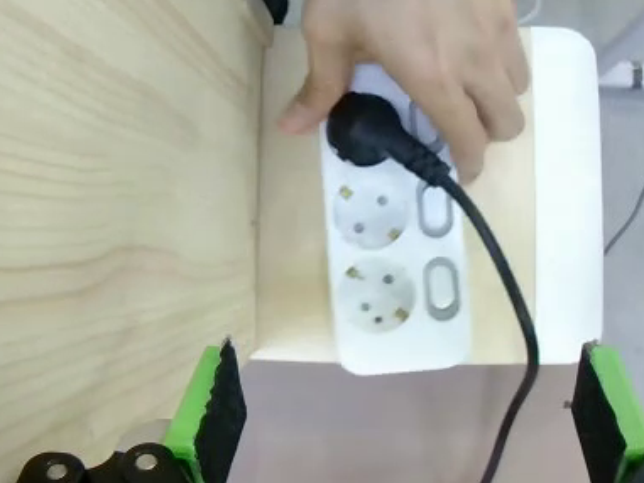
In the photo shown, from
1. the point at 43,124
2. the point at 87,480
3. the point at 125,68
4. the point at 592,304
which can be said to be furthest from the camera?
the point at 592,304

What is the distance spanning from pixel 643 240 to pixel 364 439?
106.3 cm

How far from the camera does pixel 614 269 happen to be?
4.020 ft

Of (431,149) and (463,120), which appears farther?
(431,149)

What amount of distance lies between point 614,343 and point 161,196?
4.111 ft

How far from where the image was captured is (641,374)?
1.22 meters

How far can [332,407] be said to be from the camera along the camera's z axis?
40.0cm

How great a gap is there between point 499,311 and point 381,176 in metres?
0.10

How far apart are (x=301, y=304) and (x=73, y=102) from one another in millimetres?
216

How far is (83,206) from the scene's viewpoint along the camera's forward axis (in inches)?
6.10

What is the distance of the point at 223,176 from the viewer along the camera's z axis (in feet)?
0.93

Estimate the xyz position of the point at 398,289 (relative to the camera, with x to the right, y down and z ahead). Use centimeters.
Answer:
(3.7, 2.4, 30.2)

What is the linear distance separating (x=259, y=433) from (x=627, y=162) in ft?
3.66

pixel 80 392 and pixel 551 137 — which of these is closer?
pixel 80 392

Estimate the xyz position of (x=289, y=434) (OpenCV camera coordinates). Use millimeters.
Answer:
(-23, 131, 403)

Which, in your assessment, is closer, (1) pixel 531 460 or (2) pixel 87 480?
(2) pixel 87 480

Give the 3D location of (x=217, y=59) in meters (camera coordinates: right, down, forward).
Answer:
(-0.048, -0.080, 0.262)

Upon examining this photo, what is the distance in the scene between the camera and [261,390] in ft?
1.33

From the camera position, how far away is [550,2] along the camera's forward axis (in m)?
1.24

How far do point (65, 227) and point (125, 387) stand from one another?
0.06 meters

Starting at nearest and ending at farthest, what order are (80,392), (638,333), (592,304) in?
(80,392)
(592,304)
(638,333)

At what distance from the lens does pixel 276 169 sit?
0.35m

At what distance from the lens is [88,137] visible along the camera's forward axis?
0.509 ft
